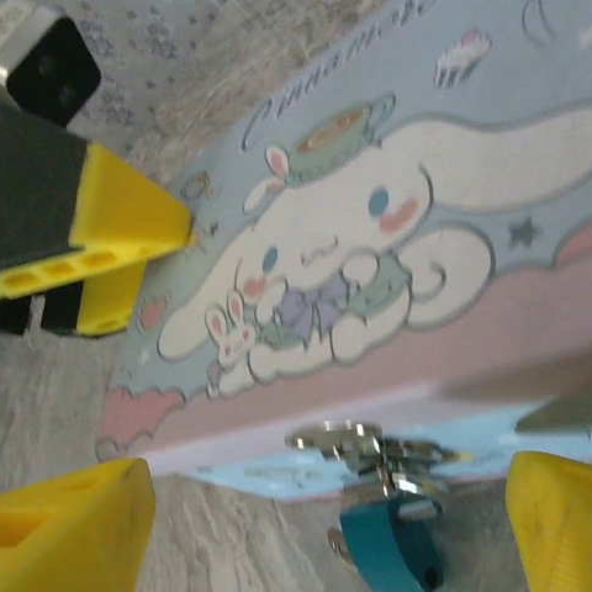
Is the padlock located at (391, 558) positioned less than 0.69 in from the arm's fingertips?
no
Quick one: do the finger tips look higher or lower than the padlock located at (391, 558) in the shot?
higher
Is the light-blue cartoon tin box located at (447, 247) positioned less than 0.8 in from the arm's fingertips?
no
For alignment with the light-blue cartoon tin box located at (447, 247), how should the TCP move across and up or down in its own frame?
right by 0.8 in and up by 1.7 in
